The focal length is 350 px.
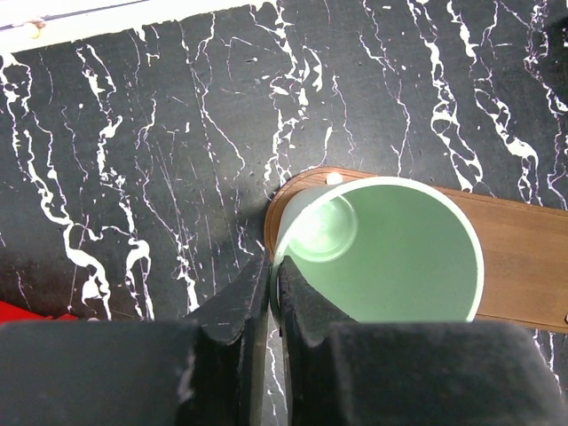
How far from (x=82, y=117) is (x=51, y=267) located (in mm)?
123

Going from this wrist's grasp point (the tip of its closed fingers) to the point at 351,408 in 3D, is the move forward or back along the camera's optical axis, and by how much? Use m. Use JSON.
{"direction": "back", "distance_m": 0.116}

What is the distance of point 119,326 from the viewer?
0.034 meters

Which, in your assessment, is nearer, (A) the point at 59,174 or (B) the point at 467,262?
(B) the point at 467,262

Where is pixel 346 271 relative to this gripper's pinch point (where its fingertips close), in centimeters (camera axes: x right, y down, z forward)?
(4.5, 1.6, 6.8)

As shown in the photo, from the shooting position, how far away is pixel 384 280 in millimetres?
189

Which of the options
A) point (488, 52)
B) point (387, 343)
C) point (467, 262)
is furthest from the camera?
point (488, 52)

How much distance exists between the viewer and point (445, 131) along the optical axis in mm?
303

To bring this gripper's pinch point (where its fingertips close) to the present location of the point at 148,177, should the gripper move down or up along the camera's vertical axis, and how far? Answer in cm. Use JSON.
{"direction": "up", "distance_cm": 4.9}

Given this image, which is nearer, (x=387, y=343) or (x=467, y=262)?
(x=387, y=343)

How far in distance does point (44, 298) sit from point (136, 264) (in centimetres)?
7.7

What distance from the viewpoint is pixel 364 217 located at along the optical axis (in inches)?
8.71

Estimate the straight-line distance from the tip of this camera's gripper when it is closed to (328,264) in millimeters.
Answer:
91

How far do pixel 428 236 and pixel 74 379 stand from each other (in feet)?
0.523

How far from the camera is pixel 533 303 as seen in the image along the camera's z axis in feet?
0.927

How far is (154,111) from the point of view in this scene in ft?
0.927

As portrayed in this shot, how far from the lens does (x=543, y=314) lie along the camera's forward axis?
0.283 meters

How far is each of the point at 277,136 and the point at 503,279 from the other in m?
0.219

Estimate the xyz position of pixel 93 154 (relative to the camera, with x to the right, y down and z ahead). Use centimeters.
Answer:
(-14.8, -4.9, 27.9)

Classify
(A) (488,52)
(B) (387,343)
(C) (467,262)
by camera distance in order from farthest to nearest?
(A) (488,52)
(C) (467,262)
(B) (387,343)

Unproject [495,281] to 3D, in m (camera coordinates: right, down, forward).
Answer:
(0.177, 0.054, 0.279)

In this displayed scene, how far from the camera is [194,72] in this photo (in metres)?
0.285

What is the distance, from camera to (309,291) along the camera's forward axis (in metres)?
0.097

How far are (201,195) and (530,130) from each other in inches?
11.67

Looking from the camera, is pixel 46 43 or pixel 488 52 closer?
pixel 46 43

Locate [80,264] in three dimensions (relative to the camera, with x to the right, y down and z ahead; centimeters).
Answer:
(-15.9, 4.0, 27.8)
